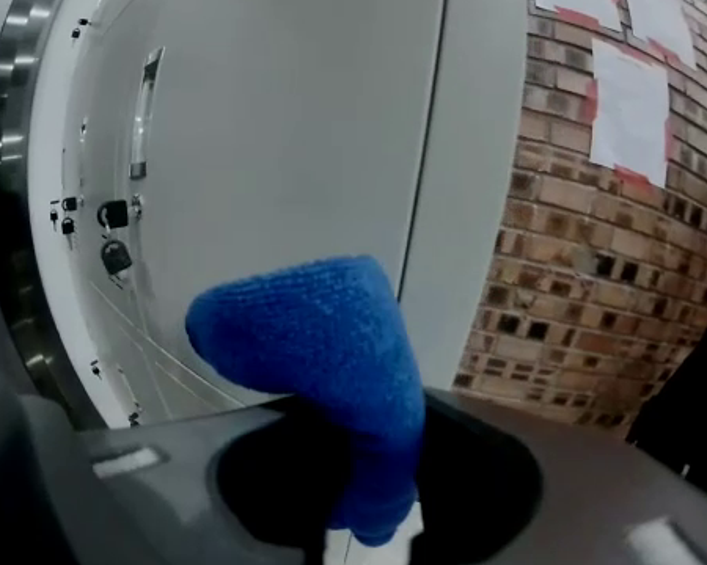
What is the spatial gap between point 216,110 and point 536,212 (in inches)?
20.04

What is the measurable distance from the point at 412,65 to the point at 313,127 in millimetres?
49

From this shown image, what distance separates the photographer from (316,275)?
6.9 centimetres

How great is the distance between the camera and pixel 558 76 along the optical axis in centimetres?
25.6

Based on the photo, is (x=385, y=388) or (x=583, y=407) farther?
(x=583, y=407)

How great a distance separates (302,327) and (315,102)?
0.093 metres

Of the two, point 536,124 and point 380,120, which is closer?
point 380,120

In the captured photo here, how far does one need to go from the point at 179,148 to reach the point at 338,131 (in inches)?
4.78

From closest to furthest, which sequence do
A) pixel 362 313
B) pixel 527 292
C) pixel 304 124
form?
pixel 362 313 → pixel 304 124 → pixel 527 292

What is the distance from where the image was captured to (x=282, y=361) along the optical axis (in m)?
0.071

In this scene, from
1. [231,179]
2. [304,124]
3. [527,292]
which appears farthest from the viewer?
[527,292]

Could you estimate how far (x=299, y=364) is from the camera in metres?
0.071

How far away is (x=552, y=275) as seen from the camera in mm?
392

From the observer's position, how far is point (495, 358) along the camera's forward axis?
19.66 inches

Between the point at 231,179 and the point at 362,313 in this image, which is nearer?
the point at 362,313

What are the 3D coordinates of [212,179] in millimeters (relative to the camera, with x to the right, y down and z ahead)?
(-84, -59, 124)

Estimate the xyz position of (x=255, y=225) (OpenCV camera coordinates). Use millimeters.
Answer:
(-52, -30, 121)

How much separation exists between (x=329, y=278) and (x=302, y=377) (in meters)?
0.032

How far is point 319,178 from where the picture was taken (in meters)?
0.098

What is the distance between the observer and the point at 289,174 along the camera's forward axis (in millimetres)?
103

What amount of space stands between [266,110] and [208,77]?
63 millimetres

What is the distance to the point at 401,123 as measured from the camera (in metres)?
0.078

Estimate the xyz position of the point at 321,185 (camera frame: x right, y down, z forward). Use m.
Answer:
(-0.015, -0.042, 0.099)
